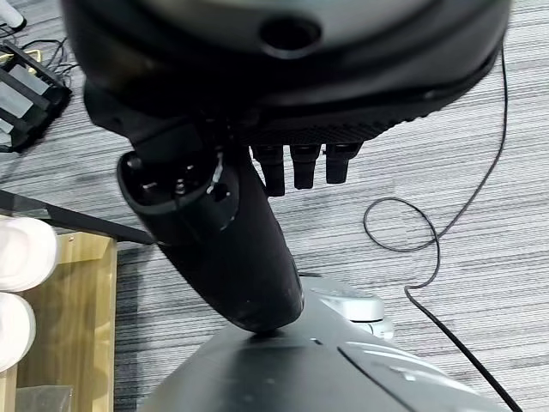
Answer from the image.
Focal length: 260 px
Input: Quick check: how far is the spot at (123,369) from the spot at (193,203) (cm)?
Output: ~63.4 cm.
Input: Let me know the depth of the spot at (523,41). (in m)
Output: ~0.551 m.
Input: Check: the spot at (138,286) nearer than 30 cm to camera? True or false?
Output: False.
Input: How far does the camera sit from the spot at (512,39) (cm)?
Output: ~55.6 cm.
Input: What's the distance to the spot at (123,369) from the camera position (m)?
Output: ~0.532 m.
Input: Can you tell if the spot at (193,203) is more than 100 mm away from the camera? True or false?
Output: False.
